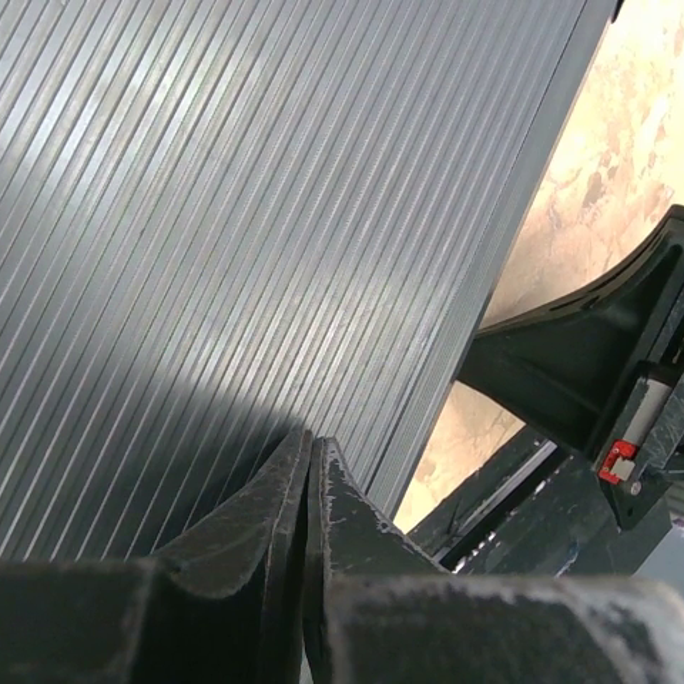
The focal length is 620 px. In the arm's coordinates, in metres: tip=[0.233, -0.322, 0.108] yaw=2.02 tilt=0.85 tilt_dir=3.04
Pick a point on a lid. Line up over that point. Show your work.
Lid: pixel (87, 214)
Spot straight below the gripper: (300, 439)
Offset right in the image ≈ -0.048 m
Offset up in the image ≈ 0.053 m
Image right, in the arm's axes = (cos(yaw), sin(yaw)) = (cos(2.02), sin(2.02)) = (-0.434, 0.901)
Image up, in the arm's axes = (-sin(yaw), cos(yaw)) = (-0.901, -0.434)
Move = offset right * image right + offset up * image up = -0.048 * (-0.434, 0.901) + 0.053 * (-0.901, -0.434) = (-0.027, -0.066) m
Target = tip + move = (0.233, -0.322) + (-0.027, -0.066) = (0.206, -0.388) m
Distance to move = sqrt((-0.027)^2 + (-0.066)^2) = 0.071 m
Lined up before moving (within 0.02 m)? 0.071 >= 0.02, so no
